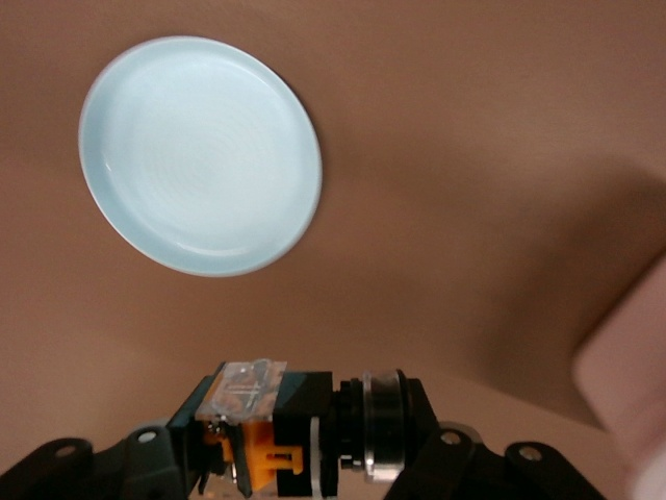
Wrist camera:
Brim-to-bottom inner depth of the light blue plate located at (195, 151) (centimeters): 1.7 centimetres
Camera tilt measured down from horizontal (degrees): 66 degrees
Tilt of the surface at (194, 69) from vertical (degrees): 78 degrees
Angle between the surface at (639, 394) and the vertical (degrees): 10 degrees
